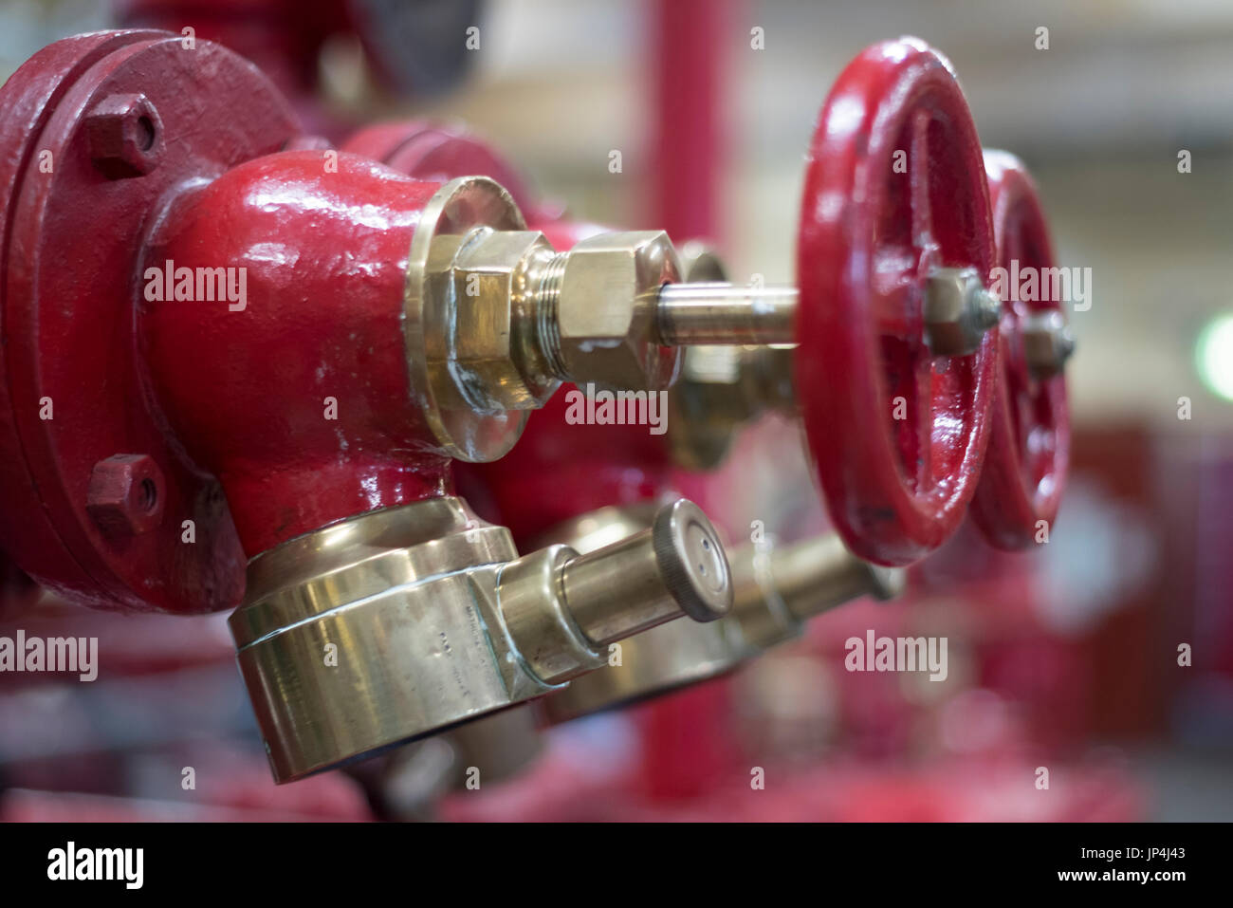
<question>How far is the spot at (758, 322) from where the picture was taken, in mm? Format: JSON</question>
<answer>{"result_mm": 560}</answer>
<question>What is the distance between the camera and the brass fitting at (444, 620), in mm? Format: JSON</question>
<answer>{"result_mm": 575}</answer>
<question>Range to the metal bolt at (958, 311), in mm? Format: JSON</question>
<answer>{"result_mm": 556}</answer>
<question>Estimate the true distance between the brass fitting at (444, 620) and the metal bolt at (958, 311). In mm, please. Format: JSON</question>
<answer>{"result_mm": 186}</answer>
<question>depth from camera for the red painted metal casting at (884, 301)
In mm, please. Format: JSON</question>
<answer>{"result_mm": 548}</answer>
<question>How far does the camera sit from the hexagonal brass nut at (498, 320), in mm? Format: JSON</question>
<answer>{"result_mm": 579}</answer>
<question>The metal thread at (550, 313) is how far from the camera, in mm? Format: JSON</question>
<answer>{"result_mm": 584}</answer>
